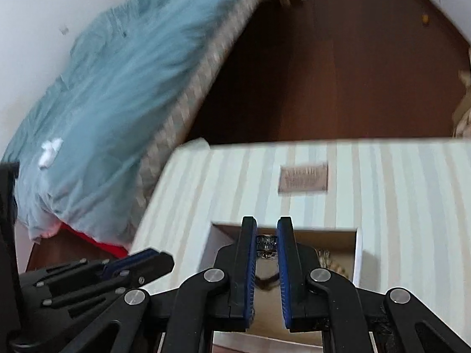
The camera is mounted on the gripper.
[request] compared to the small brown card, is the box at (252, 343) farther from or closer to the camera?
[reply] closer
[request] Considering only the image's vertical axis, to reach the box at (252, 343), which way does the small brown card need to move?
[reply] down
